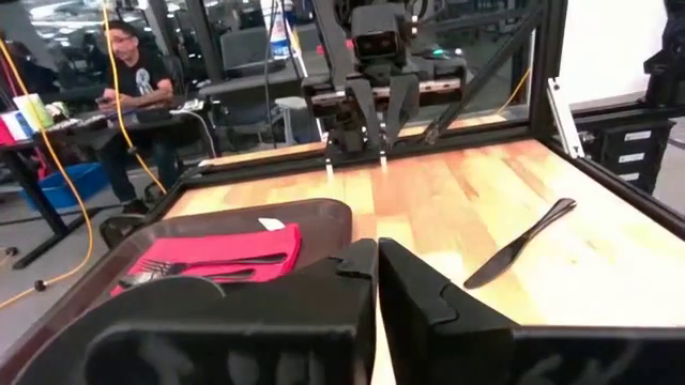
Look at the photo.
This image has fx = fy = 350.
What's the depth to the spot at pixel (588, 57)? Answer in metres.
0.69 m.

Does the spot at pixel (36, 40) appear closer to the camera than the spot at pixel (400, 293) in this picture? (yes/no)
No.

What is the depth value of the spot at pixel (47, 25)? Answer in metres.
3.16 m.

